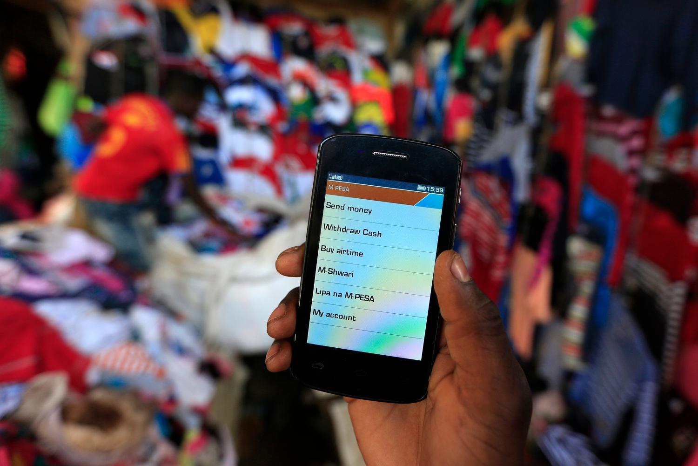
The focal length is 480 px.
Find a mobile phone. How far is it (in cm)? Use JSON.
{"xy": [375, 266], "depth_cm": 20.3}
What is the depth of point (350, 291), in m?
0.208
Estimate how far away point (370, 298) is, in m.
0.205
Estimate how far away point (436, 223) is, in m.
0.205
